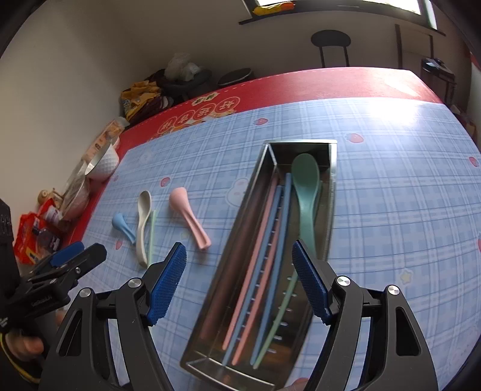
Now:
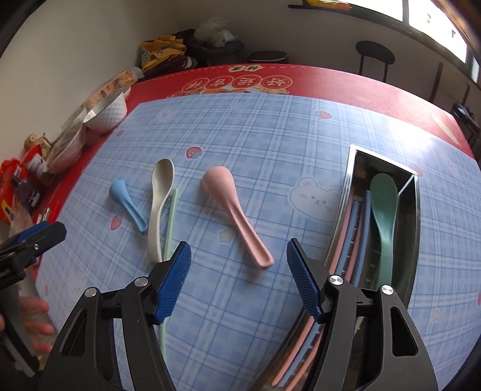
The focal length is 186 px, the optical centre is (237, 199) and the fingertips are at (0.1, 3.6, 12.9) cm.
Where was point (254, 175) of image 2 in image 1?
[203, 187]
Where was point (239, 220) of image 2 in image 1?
[191, 222]
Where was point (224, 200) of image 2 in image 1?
[180, 210]
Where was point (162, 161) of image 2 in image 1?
[143, 193]
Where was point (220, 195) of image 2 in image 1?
[178, 208]
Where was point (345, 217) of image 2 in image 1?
[269, 200]
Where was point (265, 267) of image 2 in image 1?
[204, 249]
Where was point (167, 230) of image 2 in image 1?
[149, 240]
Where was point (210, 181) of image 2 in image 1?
[172, 199]
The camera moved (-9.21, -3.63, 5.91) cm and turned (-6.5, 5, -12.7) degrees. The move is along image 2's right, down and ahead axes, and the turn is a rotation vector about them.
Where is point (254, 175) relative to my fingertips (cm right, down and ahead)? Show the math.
In image 1: (203, 187)
Lens distortion: small
Corrected for the turn = (203, 187) rotated by (6.5, -5, 12.7) degrees = (191, 156)
Shift in x = 191 - 254 = -63 px
Pixels from centre = 191 - 237 = -46 px
Depth = (focal length × move right - pixels from centre × move ahead) / shift = (186 × (-9.21) - (-46) × 5.91) / (-63) = (-1713.06 - (-271.86)) / (-63) = -1441.2 / (-63) = 22.9 cm
Right of the camera ≈ 2.2 cm
Down from the camera ≈ -3.1 cm
From the fingertips = (right, down, depth) - fingertips = (2.2, -3.1, 22.9) - (0.1, 3.6, 12.9) = (2.1, -6.7, 10.0) cm
Would closing now pinch that exact spot? no
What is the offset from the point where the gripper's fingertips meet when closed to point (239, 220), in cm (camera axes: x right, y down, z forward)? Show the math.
In image 1: (191, 222)
Lens distortion: small
Corrected for the turn = (191, 222) rotated by (6.5, -5, 12.7) degrees = (172, 189)
Shift in x = 172 - 239 = -67 px
Pixels from centre = 172 - 237 = -65 px
Depth = (focal length × move right - pixels from centre × move ahead) / shift = (186 × (-9.21) - (-65) × 5.91) / (-67) = (-1713.06 - (-384.15)) / (-67) = -1328.91 / (-67) = 19.8 cm
Right of the camera = (x - centre x) × depth / focal length = (239 - 237) × 19.8 / 186 = 0.2 cm
Down from the camera = (y - centre y) × depth / focal length = (220 - 199) × 19.8 / 186 = 2.2 cm
From the fingertips = (right, down, depth) - fingertips = (0.2, 2.2, 19.8) - (0.1, 3.6, 12.9) = (0.1, -1.4, 6.9) cm
Would closing now pinch that exact spot? no
